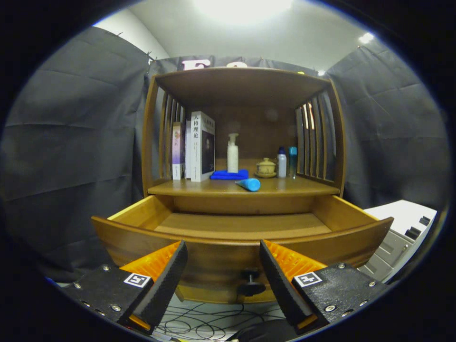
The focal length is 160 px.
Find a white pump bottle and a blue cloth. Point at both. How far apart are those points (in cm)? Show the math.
White pump bottle: at (231, 148), depth ≈ 61.0 cm
Blue cloth: at (221, 175), depth ≈ 57.8 cm
Gap across the image ≈ 12.7 cm
Depth gap = 61.0 − 57.8 = 3.2 cm
Total distance = √(gap across the image² + depth gap²) = √(12.7² + 3.2²) = 13.1 cm
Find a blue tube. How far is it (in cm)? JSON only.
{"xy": [250, 184], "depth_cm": 37.7}
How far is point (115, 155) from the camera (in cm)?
82.6
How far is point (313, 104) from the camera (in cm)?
44.4
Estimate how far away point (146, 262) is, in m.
0.09
